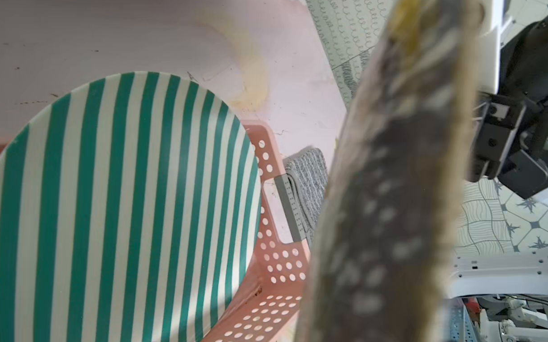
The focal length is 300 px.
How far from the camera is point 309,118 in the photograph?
58.4cm

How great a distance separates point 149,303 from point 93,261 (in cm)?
6.6

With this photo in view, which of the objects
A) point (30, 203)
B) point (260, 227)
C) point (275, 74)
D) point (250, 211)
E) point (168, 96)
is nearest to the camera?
point (30, 203)

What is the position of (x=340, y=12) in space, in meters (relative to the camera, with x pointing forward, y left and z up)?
(0.776, -0.173, 0.375)

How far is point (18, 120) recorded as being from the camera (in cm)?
26.2

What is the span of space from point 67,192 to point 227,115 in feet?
0.481

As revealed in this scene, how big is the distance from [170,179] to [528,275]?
53.9 cm

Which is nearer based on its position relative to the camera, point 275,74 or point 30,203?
point 30,203

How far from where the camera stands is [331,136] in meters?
0.631

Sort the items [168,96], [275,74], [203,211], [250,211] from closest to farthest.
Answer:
[168,96]
[203,211]
[250,211]
[275,74]

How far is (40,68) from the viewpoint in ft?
0.931

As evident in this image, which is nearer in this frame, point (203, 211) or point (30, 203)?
point (30, 203)

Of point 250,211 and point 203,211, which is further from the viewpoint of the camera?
point 250,211

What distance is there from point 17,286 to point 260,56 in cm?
42.9

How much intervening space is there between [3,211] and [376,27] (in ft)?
2.520

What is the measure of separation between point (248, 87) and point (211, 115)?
0.647 feet

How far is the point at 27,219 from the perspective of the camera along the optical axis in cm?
19.0

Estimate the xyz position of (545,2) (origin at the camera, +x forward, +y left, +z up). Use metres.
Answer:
(0.546, -0.518, 0.302)

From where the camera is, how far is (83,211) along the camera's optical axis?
0.216 meters

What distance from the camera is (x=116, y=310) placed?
9.54 inches

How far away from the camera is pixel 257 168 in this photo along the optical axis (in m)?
0.357

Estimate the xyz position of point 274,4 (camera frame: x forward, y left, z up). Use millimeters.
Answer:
(592, -4, 294)

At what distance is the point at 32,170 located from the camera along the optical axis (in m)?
0.191
